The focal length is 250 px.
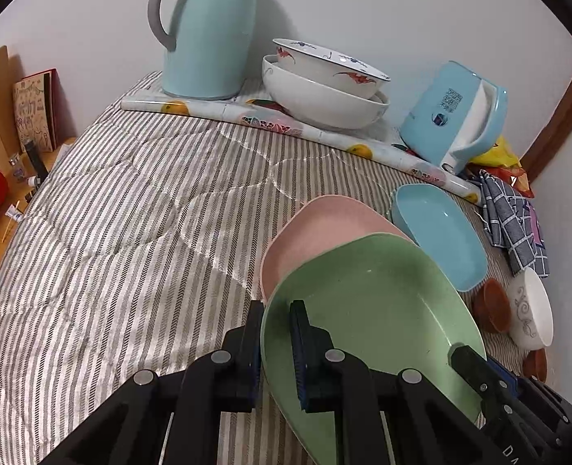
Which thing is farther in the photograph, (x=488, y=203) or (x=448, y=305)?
(x=488, y=203)

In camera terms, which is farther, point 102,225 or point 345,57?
point 345,57

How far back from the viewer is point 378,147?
1.054 ft

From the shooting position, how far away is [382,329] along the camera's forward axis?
143mm

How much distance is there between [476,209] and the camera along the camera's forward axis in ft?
1.240

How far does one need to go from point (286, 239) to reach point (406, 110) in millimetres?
453

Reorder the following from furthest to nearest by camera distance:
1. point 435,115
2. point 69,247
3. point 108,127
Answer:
point 435,115
point 108,127
point 69,247

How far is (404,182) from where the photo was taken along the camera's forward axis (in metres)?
0.330

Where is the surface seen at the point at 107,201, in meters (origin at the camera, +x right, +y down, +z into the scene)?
(-0.162, -0.030, 0.186)

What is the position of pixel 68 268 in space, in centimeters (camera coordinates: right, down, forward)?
(-17.3, 2.6, 14.2)

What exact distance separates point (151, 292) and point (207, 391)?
121 millimetres

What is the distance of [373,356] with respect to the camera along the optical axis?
0.436ft

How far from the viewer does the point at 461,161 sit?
357 millimetres

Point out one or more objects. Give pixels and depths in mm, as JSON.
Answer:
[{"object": "pink plate", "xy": [321, 230], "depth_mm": 214}, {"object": "green plate", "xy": [370, 312], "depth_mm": 147}]

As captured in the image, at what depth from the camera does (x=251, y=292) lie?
18.0 cm

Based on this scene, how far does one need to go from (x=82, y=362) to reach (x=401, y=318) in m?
0.221

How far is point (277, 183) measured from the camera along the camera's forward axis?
0.253 meters

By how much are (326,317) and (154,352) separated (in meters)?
0.113
